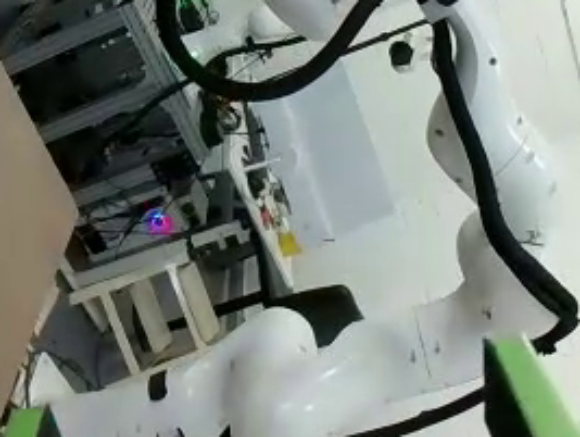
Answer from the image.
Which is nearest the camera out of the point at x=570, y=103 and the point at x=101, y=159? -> The point at x=101, y=159.
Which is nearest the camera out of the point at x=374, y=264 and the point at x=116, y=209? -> The point at x=116, y=209.
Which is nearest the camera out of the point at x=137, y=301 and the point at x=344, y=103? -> The point at x=344, y=103.
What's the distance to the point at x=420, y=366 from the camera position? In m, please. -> About 0.85 metres.
